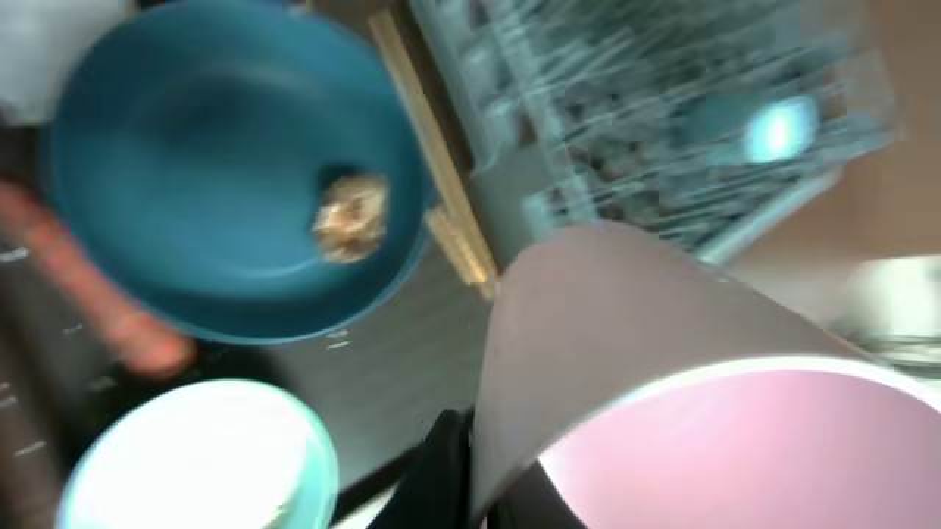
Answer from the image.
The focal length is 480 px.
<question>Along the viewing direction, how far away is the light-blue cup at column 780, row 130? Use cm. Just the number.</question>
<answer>42.3</answer>
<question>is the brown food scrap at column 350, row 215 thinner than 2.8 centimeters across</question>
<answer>no</answer>
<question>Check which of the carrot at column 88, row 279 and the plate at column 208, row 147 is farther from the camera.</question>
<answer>plate</answer>
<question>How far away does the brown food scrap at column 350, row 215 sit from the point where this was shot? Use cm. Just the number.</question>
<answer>31.7</answer>
